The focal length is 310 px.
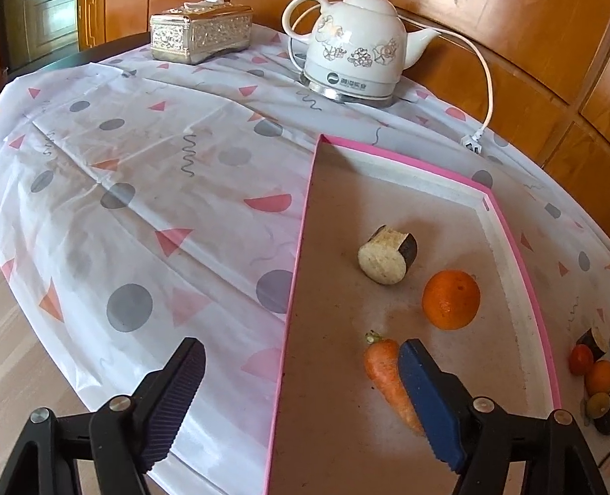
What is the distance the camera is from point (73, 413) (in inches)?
5.11

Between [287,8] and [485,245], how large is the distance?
41.8cm

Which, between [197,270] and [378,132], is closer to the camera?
[197,270]

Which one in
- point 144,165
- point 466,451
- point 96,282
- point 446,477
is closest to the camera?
point 466,451

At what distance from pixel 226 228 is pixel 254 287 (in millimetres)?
51

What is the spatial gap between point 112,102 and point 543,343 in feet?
1.688

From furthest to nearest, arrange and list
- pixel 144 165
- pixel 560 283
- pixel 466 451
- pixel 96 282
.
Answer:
pixel 560 283 > pixel 144 165 > pixel 96 282 > pixel 466 451

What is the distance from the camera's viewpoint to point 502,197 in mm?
320

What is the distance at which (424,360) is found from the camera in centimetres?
9.2

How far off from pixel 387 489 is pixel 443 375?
0.088 meters

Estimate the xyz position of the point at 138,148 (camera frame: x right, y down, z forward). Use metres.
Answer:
(-0.158, -0.096, 0.248)

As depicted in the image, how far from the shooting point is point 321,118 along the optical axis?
0.327 m

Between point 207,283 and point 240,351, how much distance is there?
0.153 ft

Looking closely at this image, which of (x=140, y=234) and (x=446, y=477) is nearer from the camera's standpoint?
(x=446, y=477)

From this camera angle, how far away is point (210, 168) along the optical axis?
0.802ft

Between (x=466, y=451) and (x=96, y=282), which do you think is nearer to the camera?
(x=466, y=451)

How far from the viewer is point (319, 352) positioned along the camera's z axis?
15.8 centimetres

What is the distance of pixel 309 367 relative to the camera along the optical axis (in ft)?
0.497

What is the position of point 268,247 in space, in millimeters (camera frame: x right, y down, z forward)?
(-24, 0, 200)

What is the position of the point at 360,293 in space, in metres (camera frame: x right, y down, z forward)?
(0.035, 0.029, 0.188)

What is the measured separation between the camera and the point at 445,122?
0.438m

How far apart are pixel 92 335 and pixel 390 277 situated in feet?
0.620

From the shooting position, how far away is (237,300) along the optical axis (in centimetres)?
17.0
